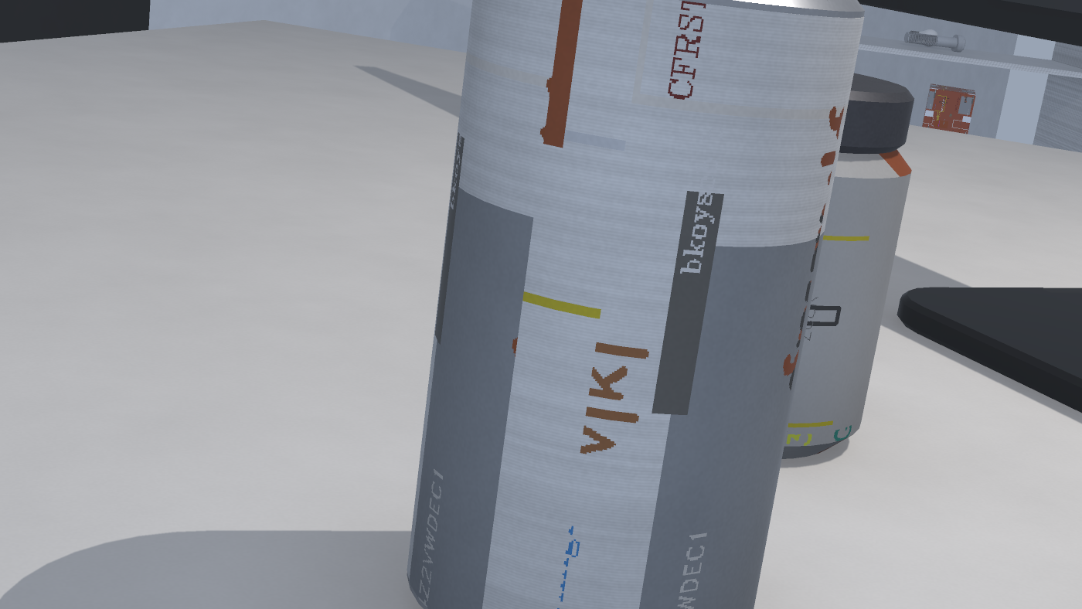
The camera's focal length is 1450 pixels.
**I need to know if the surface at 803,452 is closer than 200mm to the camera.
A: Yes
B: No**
B

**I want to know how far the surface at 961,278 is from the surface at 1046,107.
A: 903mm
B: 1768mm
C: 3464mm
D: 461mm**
B

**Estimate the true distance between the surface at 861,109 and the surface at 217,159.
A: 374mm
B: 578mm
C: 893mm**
A

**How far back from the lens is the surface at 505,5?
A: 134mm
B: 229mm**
B

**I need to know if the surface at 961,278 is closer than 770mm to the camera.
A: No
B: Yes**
B

